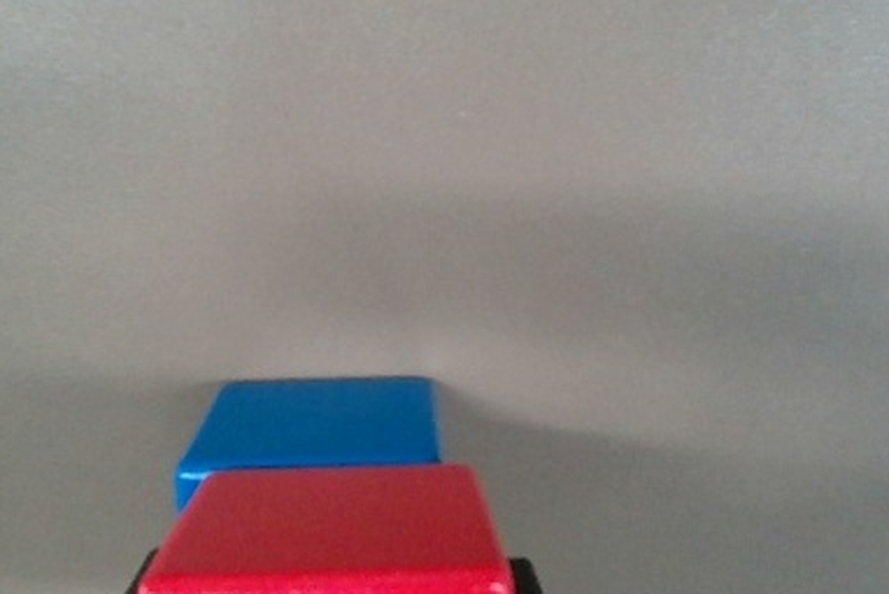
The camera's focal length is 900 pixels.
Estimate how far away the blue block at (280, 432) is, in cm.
18.8
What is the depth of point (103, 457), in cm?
21.2
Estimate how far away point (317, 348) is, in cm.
20.8
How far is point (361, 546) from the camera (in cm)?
13.0
